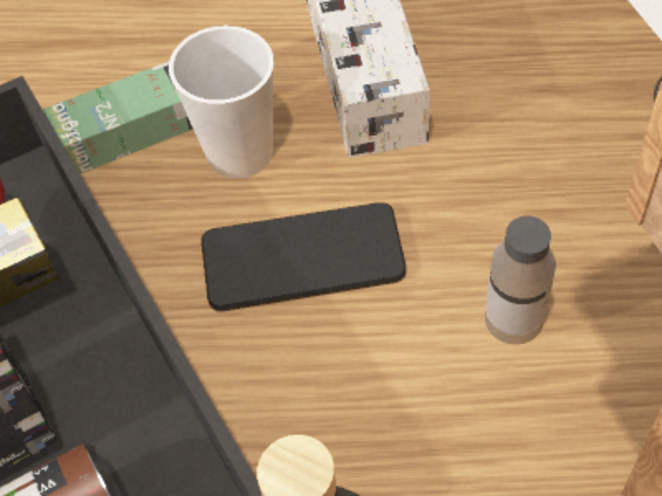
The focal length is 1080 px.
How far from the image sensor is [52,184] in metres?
0.888

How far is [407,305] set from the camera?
2.660ft

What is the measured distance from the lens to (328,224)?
845 mm

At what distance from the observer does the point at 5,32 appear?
3.243 ft

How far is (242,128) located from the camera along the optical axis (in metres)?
0.823

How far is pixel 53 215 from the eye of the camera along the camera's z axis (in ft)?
2.859

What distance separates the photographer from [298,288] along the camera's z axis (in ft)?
2.674

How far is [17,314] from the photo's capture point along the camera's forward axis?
82.3 cm
